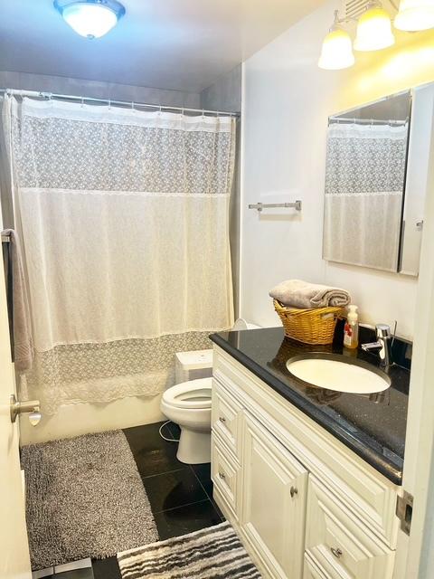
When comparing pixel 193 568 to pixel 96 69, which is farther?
pixel 96 69

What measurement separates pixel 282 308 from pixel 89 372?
4.69ft

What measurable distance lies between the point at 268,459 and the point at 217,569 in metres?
0.62

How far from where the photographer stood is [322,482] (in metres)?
1.20

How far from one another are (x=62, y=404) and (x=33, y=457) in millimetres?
334

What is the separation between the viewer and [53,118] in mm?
2305

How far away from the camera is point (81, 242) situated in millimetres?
2475

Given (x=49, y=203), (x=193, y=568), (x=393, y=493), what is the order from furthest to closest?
1. (x=49, y=203)
2. (x=193, y=568)
3. (x=393, y=493)

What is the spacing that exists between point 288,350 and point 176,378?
1257 millimetres

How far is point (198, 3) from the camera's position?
5.97 ft

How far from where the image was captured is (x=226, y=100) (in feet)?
9.23

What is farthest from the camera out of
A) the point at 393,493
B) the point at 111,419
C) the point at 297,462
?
the point at 111,419

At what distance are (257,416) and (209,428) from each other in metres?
0.81

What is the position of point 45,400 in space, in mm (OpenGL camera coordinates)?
(-1044, -675, -2549)

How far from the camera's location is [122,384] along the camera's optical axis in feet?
9.05

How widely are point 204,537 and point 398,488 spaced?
124cm

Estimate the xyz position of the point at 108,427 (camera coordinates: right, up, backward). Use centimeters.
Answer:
(-72, -92, -279)

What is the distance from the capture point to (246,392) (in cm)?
166

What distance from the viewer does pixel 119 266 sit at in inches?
102

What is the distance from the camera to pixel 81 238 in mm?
2471

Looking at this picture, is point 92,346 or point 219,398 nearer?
point 219,398

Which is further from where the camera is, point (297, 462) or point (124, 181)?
point (124, 181)

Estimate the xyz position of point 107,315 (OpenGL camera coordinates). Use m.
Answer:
(-0.68, -0.16, -2.59)
